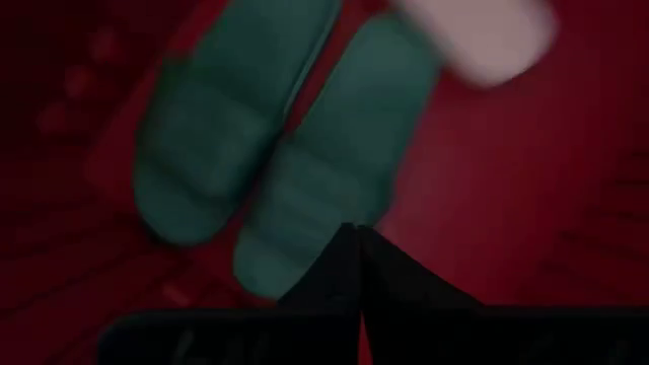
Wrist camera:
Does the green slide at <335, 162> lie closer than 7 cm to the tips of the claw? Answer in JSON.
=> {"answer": false}
